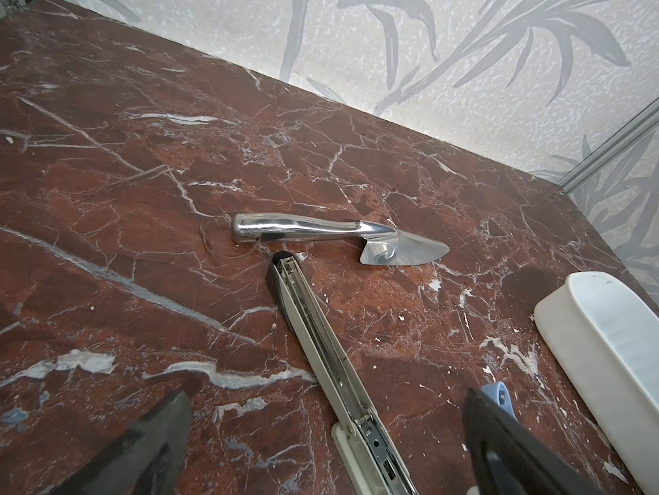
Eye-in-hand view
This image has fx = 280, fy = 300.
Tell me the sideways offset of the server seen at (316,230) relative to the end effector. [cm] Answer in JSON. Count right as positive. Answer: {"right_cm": -0.5}
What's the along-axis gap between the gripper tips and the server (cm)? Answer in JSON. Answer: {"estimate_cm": 20.4}
